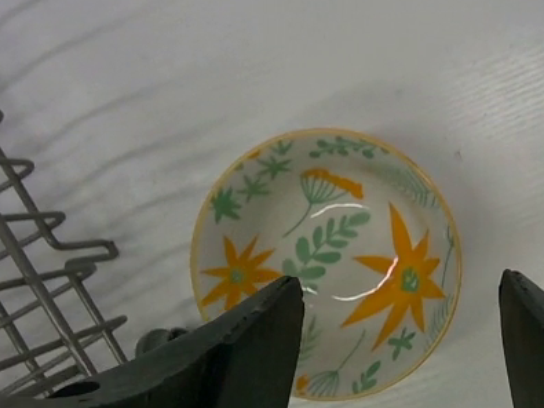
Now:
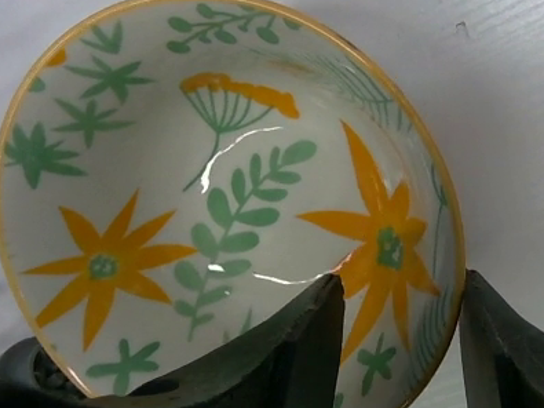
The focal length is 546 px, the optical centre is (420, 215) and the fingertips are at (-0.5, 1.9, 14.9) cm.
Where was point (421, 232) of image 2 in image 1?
[435, 265]
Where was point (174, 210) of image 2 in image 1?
[275, 248]
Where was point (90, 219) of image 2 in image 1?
[235, 246]
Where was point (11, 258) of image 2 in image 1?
[197, 262]
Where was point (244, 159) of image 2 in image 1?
[324, 220]
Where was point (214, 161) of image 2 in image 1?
[305, 221]
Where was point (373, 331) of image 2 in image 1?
[399, 326]
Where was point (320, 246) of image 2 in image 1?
[364, 277]
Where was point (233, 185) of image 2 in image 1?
[314, 236]
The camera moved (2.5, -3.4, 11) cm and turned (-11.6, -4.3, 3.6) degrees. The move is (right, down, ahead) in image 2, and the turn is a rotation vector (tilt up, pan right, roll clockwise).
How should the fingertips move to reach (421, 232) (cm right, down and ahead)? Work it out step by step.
Match in image 1: (435, 265)
Lens distortion: small
Without the rotation = (435, 265) rotated by (11.6, 4.3, -3.6) degrees = (476, 152)
Shift in y = 152 - 232 = -80 px
Pixels from centre = 152 - 215 = -63 px
Depth = (focal length · move down - pixels from centre · move ahead) / shift = (546 · (-3.4) - (-63) · 11) / (-80) = (-1856.4 - (-693)) / (-80) = -1163.4 / (-80) = 14.5 cm
Right of the camera = (x - centre x) · depth / focal length = (421 - 420) · 14.5 / 546 = 0.0 cm
Down from the camera = (y - centre y) · depth / focal length = (232 - 215) · 14.5 / 546 = 0.5 cm
Offset = (right, down, depth) - fingertips = (0.0, 0.5, 14.5) - (-0.5, 1.9, 14.9) = (0.5, -1.4, -0.4) cm
Between the fingers? maybe
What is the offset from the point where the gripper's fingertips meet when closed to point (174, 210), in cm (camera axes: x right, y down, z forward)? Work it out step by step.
Match in image 1: (275, 248)
Lens distortion: small
Without the rotation = (275, 248) rotated by (11.6, 4.3, -3.6) degrees = (316, 145)
Shift in x = 316 - 174 = 142 px
Pixels from centre = 316 - 420 = -104 px
Depth = (focal length · move right - pixels from centre · move ahead) / shift = (546 · 2.5 - (-104) · 11) / 142 = (1365 - (-1144)) / 142 = 2509 / 142 = 17.7 cm
Right of the camera = (x - centre x) · depth / focal length = (174 - 420) · 17.7 / 546 = -8.0 cm
Down from the camera = (y - centre y) · depth / focal length = (210 - 215) · 17.7 / 546 = -0.2 cm
Offset = (right, down, depth) - fingertips = (-8.0, -0.2, 17.7) - (-0.5, 1.9, 14.9) = (-7.5, -2.1, 2.8) cm
Between the fingers? no
